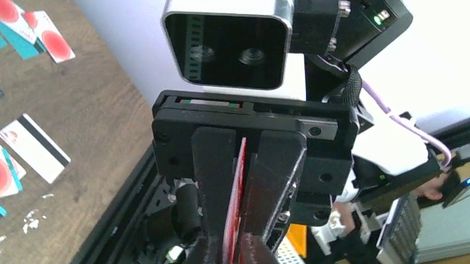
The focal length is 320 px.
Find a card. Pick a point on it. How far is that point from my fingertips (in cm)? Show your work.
Where the fingertips would meet: pixel (230, 255), depth ~ 9.5 cm
Card: pixel (22, 134), depth ~ 40.7 cm
Forward = object depth - fingertip depth = 40.7 - 9.5 = 31.2 cm
Right of the fingertips ~ -26.2 cm
Down from the fingertips ~ -3.8 cm
Straight-line distance = sqrt(forward**2 + right**2 + down**2) = sqrt(31.2**2 + (-26.2)**2 + (-3.8)**2) = 40.9 cm
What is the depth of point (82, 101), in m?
0.527
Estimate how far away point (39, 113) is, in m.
0.443
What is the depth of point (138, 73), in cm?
73.6
